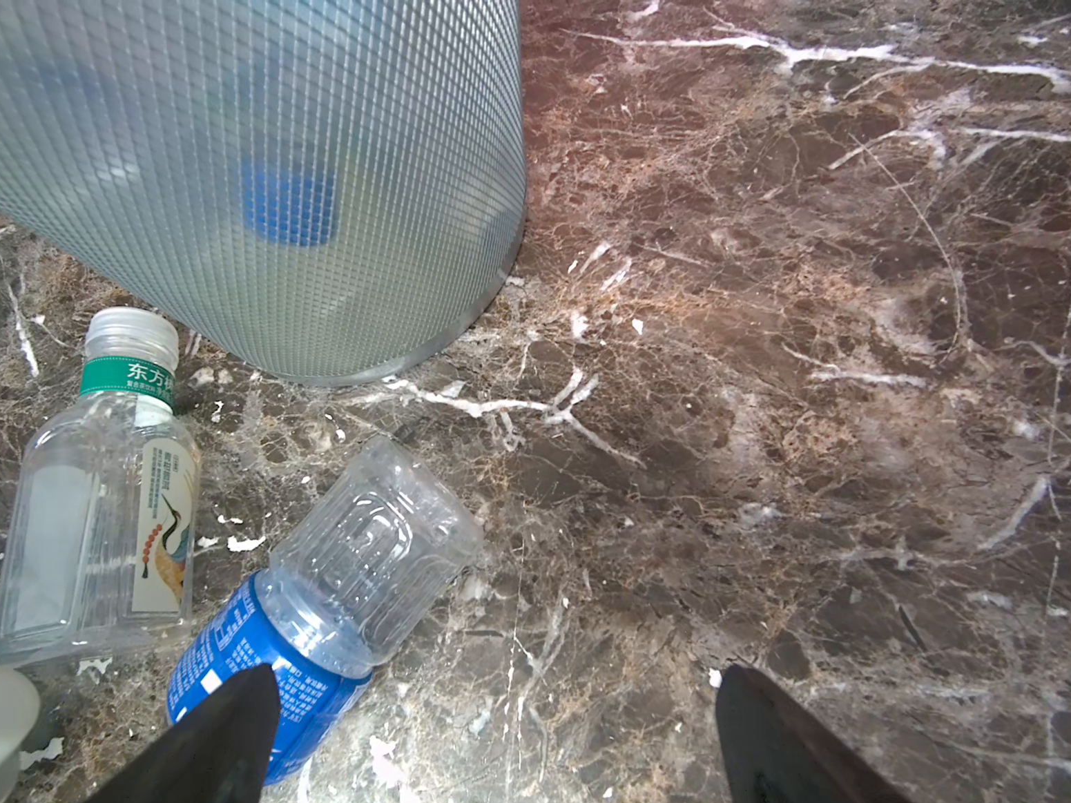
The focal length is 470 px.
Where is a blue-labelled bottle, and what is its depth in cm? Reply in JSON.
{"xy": [322, 614], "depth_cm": 17.0}
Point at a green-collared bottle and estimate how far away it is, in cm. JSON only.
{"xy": [96, 565], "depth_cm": 19.3}
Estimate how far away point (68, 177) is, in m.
0.122
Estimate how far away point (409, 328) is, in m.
0.232
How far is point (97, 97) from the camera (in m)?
0.109
